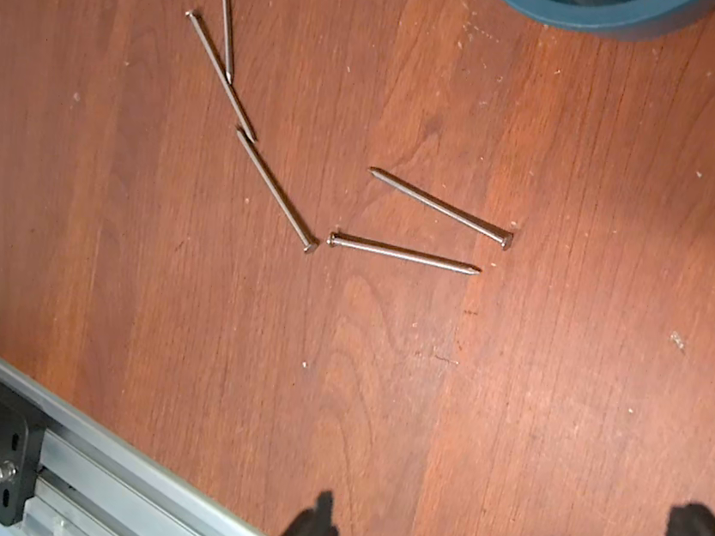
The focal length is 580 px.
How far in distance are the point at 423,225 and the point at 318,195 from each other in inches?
2.20

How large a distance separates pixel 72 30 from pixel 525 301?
29.6cm

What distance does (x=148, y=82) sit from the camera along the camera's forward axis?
0.336 metres

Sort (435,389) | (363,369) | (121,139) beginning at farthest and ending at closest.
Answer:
(121,139)
(363,369)
(435,389)

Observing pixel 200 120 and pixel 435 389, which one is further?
pixel 200 120

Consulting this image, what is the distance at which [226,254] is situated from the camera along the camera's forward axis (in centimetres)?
31.7

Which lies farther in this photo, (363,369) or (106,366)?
(106,366)

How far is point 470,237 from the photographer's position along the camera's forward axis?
0.778 feet

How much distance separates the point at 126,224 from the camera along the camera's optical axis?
35.5 cm

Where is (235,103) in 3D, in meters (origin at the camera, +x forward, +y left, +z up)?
(0.302, 0.055, 0.076)

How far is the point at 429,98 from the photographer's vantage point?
24.1 centimetres

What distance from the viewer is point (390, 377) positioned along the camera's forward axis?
0.267 m

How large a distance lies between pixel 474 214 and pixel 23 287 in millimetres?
299

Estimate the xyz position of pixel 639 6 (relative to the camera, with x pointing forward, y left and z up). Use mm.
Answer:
(129, -71, 62)

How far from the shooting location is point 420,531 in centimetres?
26.7

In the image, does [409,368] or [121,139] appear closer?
[409,368]

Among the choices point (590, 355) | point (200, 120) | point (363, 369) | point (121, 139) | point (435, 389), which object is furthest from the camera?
point (121, 139)

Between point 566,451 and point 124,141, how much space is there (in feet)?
0.899

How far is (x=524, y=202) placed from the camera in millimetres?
221

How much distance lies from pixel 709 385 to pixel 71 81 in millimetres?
362

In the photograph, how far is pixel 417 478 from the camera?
0.264 metres

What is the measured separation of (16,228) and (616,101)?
1.189 ft

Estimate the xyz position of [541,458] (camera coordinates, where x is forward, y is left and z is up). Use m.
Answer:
(0.229, -0.075, -0.072)
